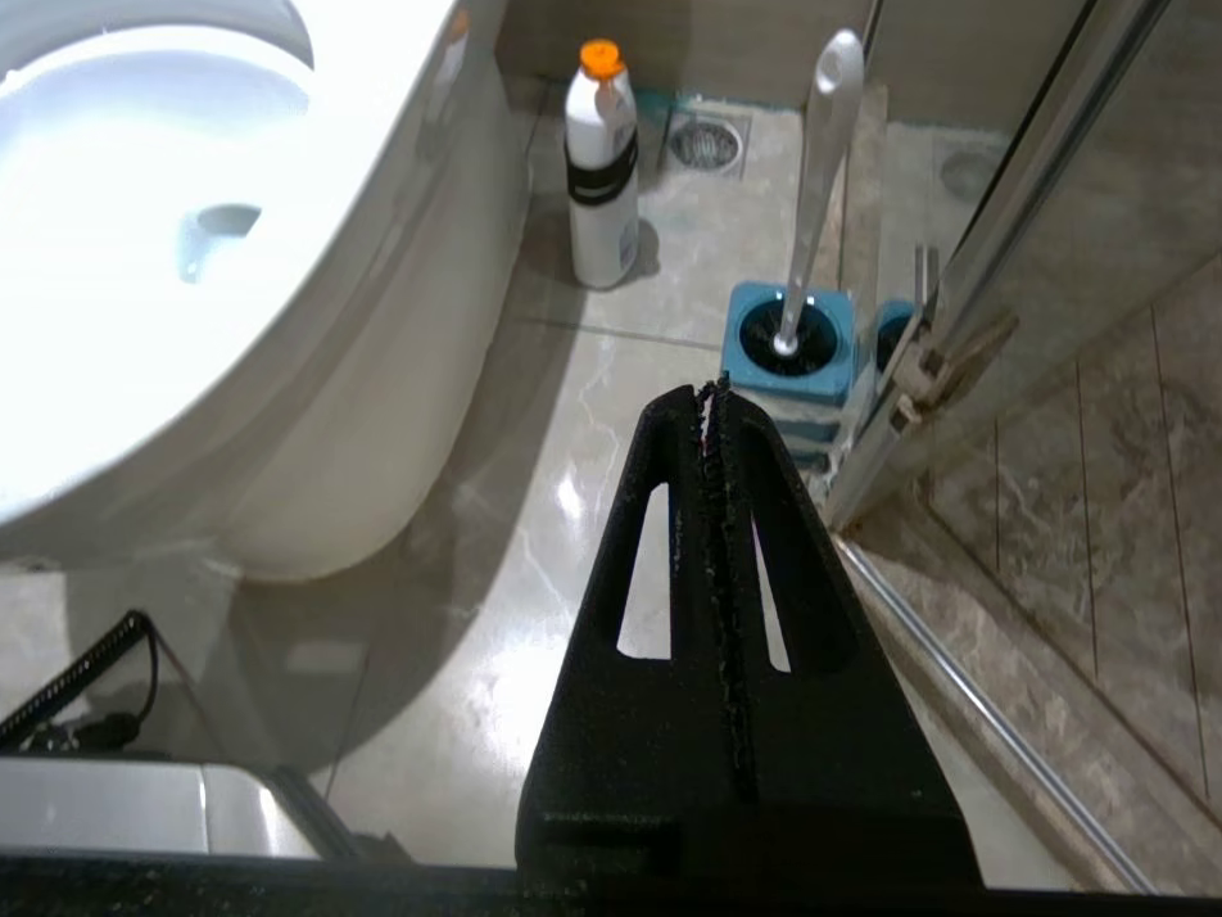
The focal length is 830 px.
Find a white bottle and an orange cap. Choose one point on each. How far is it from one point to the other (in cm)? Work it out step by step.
White bottle: at (601, 116), depth ≈ 69.7 cm
Orange cap: at (601, 58), depth ≈ 66.5 cm
Offset across the image ≈ 3.4 cm
Depth offset = 69.7 − 66.5 = 3.2 cm
Straight-line distance = √(offset across the image² + depth offset²) = √(3.4² + 3.2²) = 4.7 cm
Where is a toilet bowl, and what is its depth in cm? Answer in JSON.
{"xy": [162, 195], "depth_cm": 63.2}
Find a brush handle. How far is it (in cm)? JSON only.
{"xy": [836, 80], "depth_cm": 42.5}
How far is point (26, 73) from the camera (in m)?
0.56
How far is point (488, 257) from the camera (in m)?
0.86
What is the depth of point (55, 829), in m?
0.45
